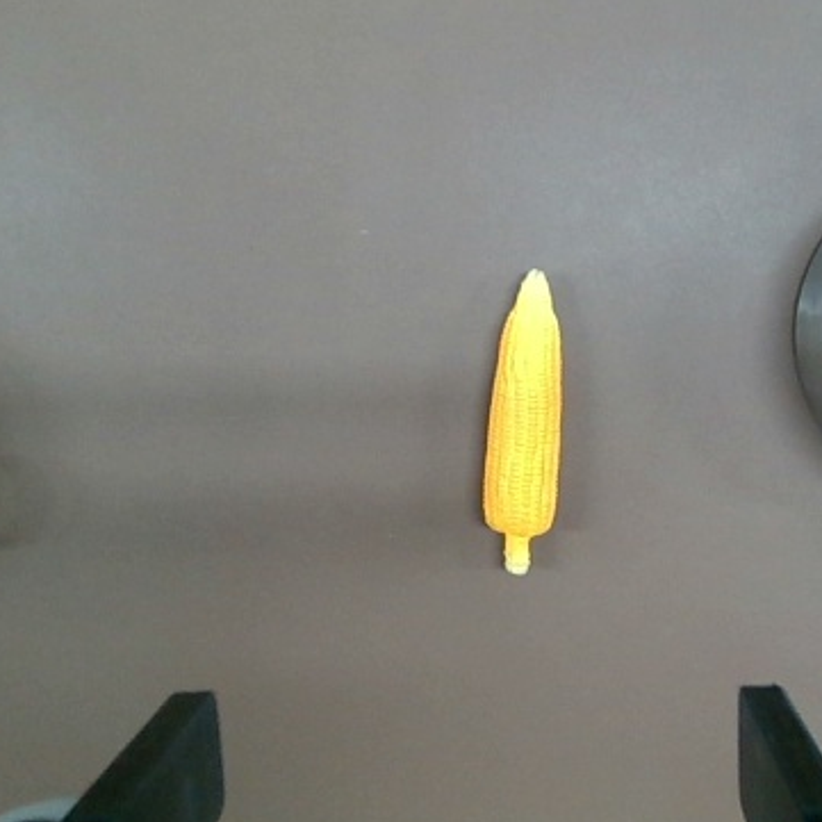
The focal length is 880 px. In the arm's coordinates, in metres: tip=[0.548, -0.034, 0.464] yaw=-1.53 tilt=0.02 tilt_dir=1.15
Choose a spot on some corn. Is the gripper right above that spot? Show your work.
Corn: at (522, 456)
Spot straight below the gripper: (529, 402)
Offset right in the image: about -0.004 m
Offset up in the image: about -0.036 m
Image right, in the arm's axes = (cos(yaw), sin(yaw)) = (cos(-1.53), sin(-1.53)) = (0.041, -0.999)
Image up, in the arm's axes = (-sin(yaw), cos(yaw)) = (0.999, 0.041)
Move = offset right * image right + offset up * image up = -0.004 * (0.041, -0.999) + (-0.036) * (0.999, 0.041) = (-0.036, 0.003) m
Goal = tip + move = (0.548, -0.034) + (-0.036, 0.003) = (0.512, -0.031) m
Distance to move = sqrt((-0.036)^2 + 0.003^2) = 0.036 m
Lined up (within 0.02 m)? 0.036 >= 0.02, so no
